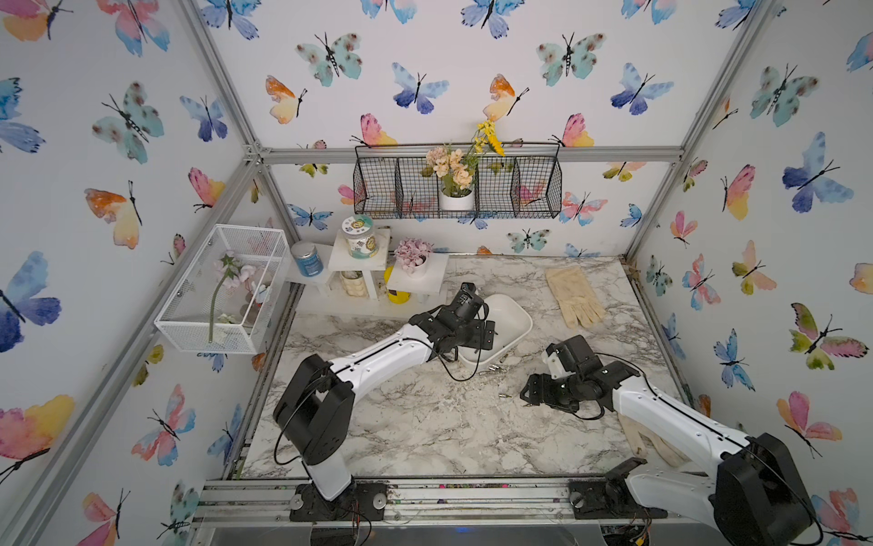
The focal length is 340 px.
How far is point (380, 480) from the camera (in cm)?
78.3
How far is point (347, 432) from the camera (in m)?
0.488
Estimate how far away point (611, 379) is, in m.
0.601
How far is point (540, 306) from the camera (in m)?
1.099
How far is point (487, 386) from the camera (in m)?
0.930
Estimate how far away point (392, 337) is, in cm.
57.1
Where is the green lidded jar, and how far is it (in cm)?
(362, 240), 86.2 cm
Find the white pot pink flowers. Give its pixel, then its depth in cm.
(413, 254), 88.5 cm
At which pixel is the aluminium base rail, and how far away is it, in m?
(480, 499), 0.764 m
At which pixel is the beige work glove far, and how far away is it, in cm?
(576, 300), 110.0 cm
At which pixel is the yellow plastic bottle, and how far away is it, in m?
(398, 296), 1.045 m
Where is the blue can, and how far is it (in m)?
(309, 262), 0.921 m
